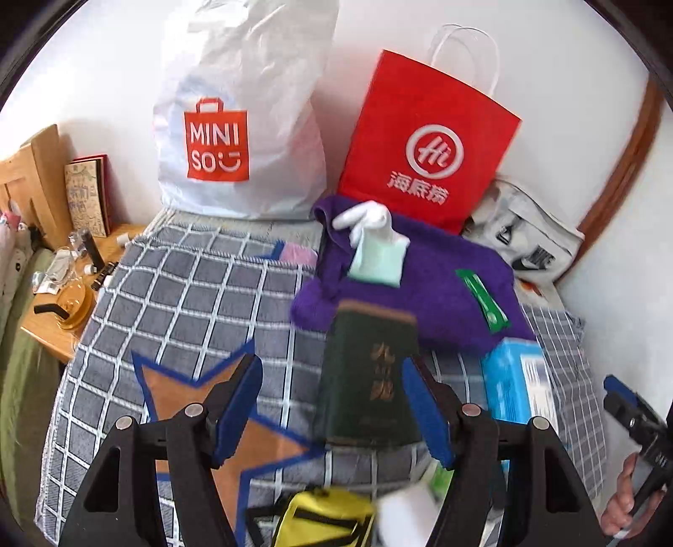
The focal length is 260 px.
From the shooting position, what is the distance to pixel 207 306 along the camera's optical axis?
254 millimetres

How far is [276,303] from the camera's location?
0.28 meters

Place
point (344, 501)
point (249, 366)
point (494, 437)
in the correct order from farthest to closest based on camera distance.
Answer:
point (344, 501) → point (249, 366) → point (494, 437)

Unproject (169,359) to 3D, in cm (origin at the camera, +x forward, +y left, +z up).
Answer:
(20.5, 15.5, -6.4)

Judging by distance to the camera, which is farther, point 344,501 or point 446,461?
point 344,501

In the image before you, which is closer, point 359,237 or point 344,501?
point 344,501

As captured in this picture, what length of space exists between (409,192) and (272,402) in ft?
1.11

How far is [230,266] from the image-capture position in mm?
292

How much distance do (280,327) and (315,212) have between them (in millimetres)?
178

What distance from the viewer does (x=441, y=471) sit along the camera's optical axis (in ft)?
0.59

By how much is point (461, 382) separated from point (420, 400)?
9.05 inches

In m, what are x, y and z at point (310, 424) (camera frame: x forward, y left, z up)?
(0.208, 0.019, -0.117)

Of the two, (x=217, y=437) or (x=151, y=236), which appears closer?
(x=217, y=437)

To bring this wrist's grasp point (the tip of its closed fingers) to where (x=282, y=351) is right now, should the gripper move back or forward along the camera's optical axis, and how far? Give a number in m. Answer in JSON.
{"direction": "forward", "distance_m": 0.113}

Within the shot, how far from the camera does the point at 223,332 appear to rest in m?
0.24

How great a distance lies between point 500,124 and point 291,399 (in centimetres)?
43.6

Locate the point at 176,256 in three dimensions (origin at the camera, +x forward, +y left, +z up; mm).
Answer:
(273, 191, 43)

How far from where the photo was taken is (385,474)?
7.59 inches

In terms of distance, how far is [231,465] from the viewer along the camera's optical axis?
6.61 inches

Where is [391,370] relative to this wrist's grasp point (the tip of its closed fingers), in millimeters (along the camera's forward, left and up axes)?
(65, -47, -27)

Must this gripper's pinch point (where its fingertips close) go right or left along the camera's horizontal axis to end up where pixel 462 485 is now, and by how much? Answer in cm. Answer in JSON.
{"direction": "right", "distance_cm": 3.2}

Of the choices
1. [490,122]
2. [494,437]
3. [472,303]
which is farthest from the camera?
[472,303]

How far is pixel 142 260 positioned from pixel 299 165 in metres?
0.23

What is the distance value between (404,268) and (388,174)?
0.14m

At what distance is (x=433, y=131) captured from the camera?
0.28 m

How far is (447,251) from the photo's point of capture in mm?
409

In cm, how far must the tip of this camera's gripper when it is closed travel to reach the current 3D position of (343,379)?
6.1
